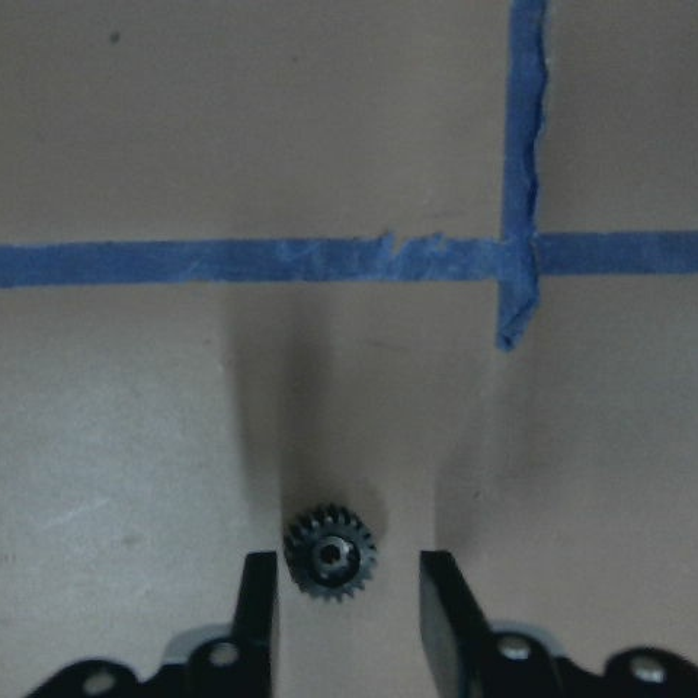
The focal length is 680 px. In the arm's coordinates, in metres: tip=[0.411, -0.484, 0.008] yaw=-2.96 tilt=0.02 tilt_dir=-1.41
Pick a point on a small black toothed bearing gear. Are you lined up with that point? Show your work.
Small black toothed bearing gear: at (329, 544)
Where the gripper would land: (345, 578)
Error right in the image ≈ -0.003 m
Error up in the image ≈ 0.009 m
Image right, in the arm's axes = (cos(yaw), sin(yaw)) = (cos(-2.96), sin(-2.96)) = (-0.984, -0.181)
Image up, in the arm's axes = (-sin(yaw), cos(yaw)) = (0.181, -0.984)
Move = error right · image right + error up · image up = -0.003 · (-0.984, -0.181) + 0.009 · (0.181, -0.984) = (0.005, -0.008) m
Target = tip + move = (0.411, -0.484) + (0.005, -0.008) = (0.416, -0.492) m
Length of the move = √(0.005² + (-0.008)²) = 0.009 m
Lined up (within 0.02 m)? 0.009 < 0.02, so yes
